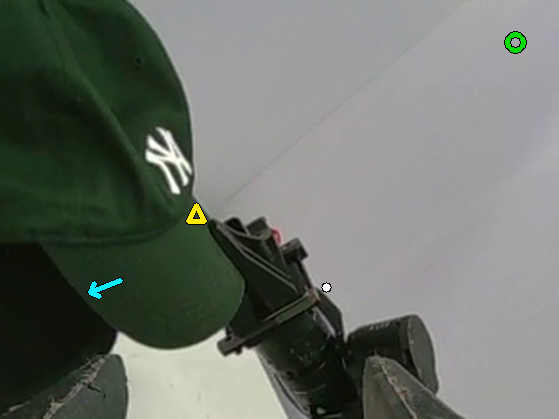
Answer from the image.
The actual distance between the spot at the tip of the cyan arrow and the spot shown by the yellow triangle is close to 3.6 inches.
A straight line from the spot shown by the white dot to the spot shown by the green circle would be 15.9 inches long.
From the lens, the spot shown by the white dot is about 39.6 inches away.
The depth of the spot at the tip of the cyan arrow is 14.7 inches.
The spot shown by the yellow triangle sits 17.3 inches from the camera.
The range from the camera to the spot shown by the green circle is 35.9 inches.
